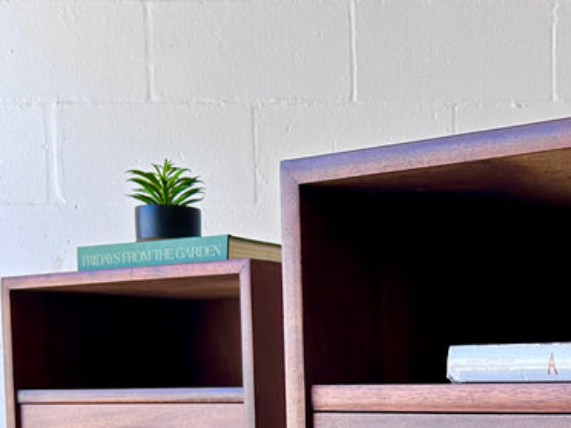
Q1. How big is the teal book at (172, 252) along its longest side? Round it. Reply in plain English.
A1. 26 centimeters.

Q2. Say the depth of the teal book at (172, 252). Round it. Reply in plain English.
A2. It's about 223 centimeters away.

